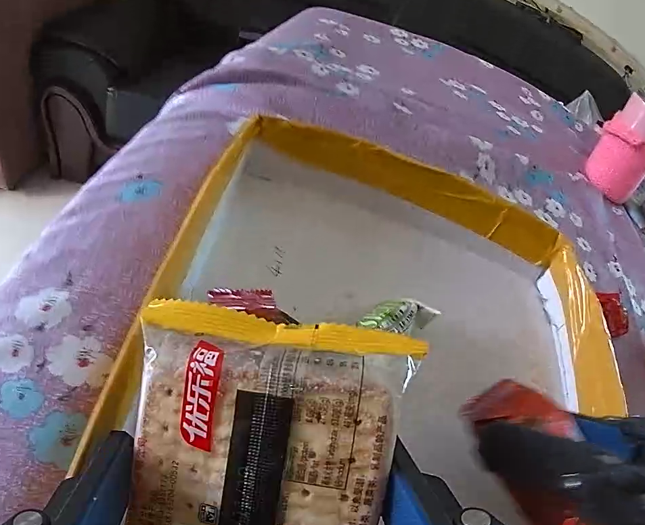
Query: Could you figure out which of the purple flowered cloth at pixel (339, 67) and the point at (235, 322) is farther away?
Result: the purple flowered cloth at pixel (339, 67)
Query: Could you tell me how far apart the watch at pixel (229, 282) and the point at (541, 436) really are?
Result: no watch in this image
Query: Point to the yellow-rimmed white tray, then give the depth in cm.
Result: (407, 176), 24.6 centimeters
